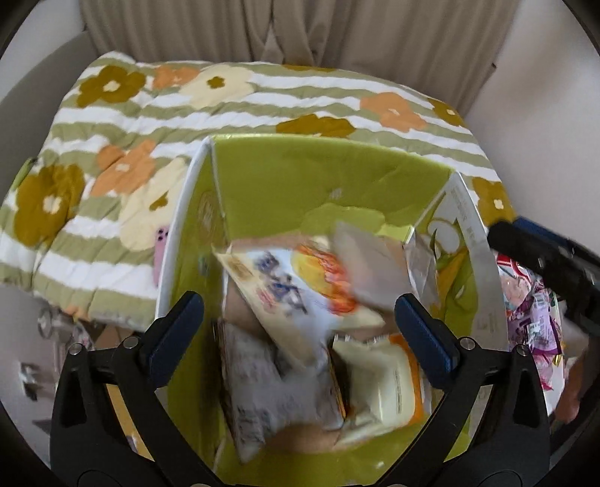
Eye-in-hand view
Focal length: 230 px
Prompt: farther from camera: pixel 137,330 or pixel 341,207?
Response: Pixel 137,330.

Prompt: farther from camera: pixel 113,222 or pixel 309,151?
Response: Pixel 113,222.

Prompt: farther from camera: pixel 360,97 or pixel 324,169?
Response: Pixel 360,97.

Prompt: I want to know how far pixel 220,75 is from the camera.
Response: 0.701 metres.

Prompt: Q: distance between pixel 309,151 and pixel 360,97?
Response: 0.792 metres.

